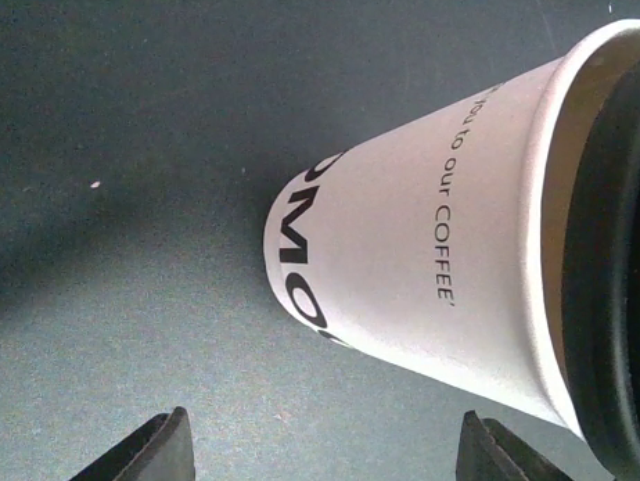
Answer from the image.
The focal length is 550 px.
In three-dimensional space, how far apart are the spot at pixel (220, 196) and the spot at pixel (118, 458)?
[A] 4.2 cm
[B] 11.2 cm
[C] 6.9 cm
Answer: [B] 11.2 cm
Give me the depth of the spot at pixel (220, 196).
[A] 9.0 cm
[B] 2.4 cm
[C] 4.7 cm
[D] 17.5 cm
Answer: [D] 17.5 cm
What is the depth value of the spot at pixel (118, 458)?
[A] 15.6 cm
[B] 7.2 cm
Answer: [B] 7.2 cm
